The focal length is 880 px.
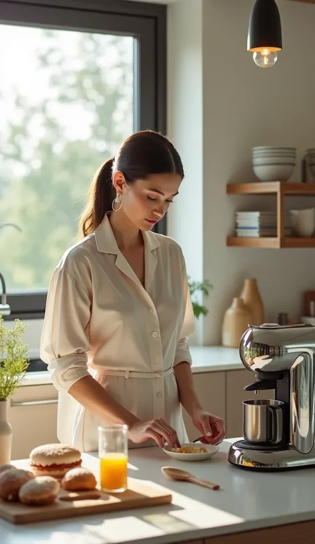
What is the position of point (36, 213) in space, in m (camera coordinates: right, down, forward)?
(-0.53, -0.26, 3.87)

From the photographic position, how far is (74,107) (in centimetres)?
392

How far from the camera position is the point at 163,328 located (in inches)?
93.5

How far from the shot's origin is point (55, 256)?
3.92m

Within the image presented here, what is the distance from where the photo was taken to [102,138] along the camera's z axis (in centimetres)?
400

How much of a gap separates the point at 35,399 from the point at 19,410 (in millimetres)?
74

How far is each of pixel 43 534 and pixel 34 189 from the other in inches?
97.8

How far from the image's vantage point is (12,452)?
313 cm

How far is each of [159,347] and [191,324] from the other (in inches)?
10.6

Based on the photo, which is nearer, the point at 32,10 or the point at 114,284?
the point at 114,284

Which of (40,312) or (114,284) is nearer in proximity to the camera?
(114,284)

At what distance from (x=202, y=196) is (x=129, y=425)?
1.91 m

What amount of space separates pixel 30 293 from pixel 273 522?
94.4 inches

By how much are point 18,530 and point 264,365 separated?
0.70 meters

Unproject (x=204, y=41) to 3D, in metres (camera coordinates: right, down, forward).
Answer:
(0.21, -1.02, 3.87)

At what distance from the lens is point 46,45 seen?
385 centimetres

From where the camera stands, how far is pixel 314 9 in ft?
13.5

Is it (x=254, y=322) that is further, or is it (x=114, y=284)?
(x=254, y=322)

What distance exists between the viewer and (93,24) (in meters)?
3.91

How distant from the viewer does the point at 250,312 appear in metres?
3.90

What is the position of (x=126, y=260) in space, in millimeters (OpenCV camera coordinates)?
(-83, -31, 2359)
